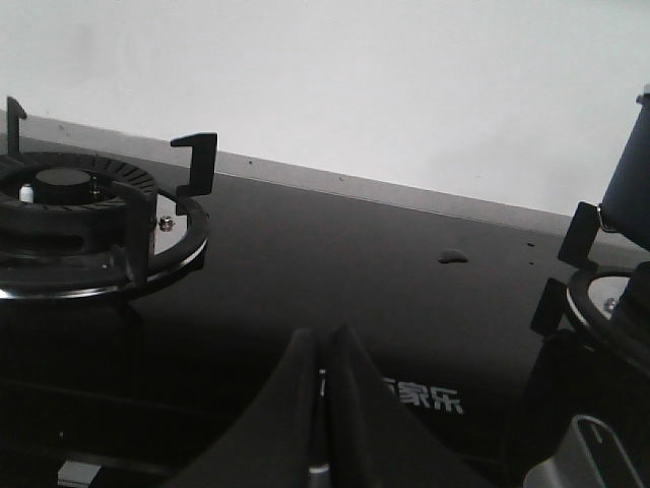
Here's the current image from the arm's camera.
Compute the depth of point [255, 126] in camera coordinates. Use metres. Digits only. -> 0.555
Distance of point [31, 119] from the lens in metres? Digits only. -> 0.551
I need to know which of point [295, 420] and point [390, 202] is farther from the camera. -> point [390, 202]
